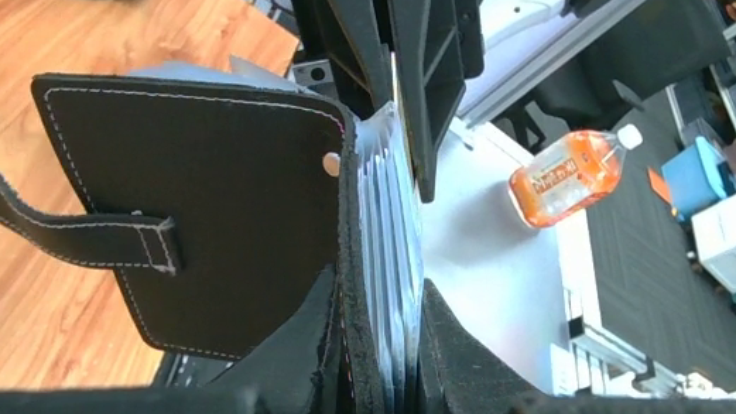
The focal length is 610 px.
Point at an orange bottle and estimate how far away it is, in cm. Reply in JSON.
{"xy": [567, 178], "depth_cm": 87.0}
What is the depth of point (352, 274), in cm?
9.8
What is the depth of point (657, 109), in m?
4.769
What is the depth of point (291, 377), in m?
0.082
